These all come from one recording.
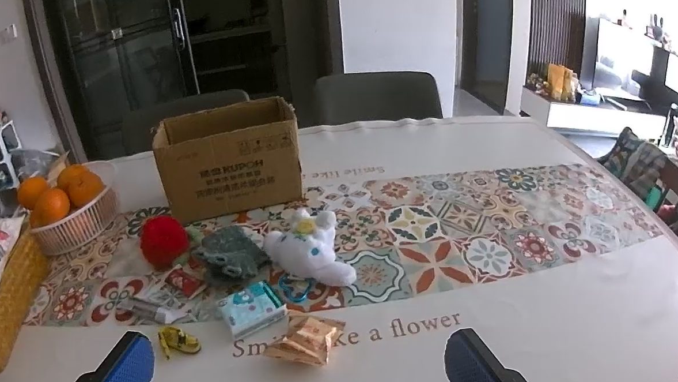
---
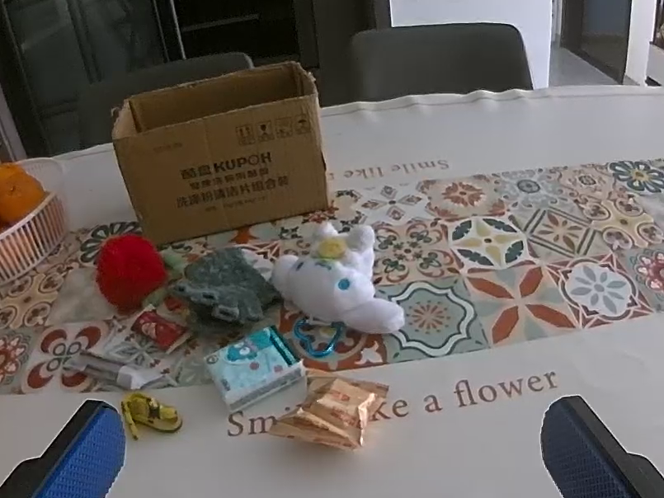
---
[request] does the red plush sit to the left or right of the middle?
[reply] Left.
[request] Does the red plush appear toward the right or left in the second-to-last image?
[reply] Left.
